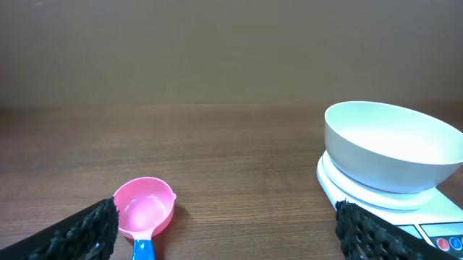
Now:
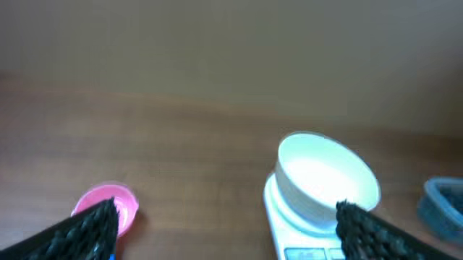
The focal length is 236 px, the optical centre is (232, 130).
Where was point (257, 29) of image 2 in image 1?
[277, 16]
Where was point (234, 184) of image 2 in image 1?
[280, 172]
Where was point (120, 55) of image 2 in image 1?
[148, 71]
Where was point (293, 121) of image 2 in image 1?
hidden
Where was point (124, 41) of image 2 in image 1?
[149, 56]
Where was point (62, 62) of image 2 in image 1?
[98, 87]
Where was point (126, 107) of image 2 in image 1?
[159, 117]
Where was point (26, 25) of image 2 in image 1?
[66, 58]
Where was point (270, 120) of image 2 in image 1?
[308, 111]
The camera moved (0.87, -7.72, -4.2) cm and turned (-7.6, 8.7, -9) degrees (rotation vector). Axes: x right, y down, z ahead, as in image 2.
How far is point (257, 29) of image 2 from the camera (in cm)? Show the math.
In image 1: (277, 16)
Lens distortion: small
Corrected for the turn = (277, 16) rotated by (7.6, -8.7, 9) degrees = (263, -16)
Parallax in y = -16 - 29 = -45 px
Pixels from centre = -16 - 130 = -146 px
Depth = (focal length * move down - pixels from centre * move ahead) / parallax = (236 * (-7.72) - (-146) * (-4.2)) / (-45) = (-1821.92 - 613.2) / (-45) = -2435.12 / (-45) = 54.1 cm
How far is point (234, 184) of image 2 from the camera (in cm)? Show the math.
In image 1: (280, 172)
Lens distortion: small
Corrected for the turn = (280, 172) rotated by (7.6, -8.7, 9) degrees = (239, 144)
Parallax in y = 144 - 184 = -40 px
Pixels from centre = 144 - 130 = 14 px
Depth = (focal length * move down - pixels from centre * move ahead) / parallax = (236 * (-7.72) - 14 * (-4.2)) / (-40) = (-1821.92 - (-58.8)) / (-40) = -1763.12 / (-40) = 44.1 cm
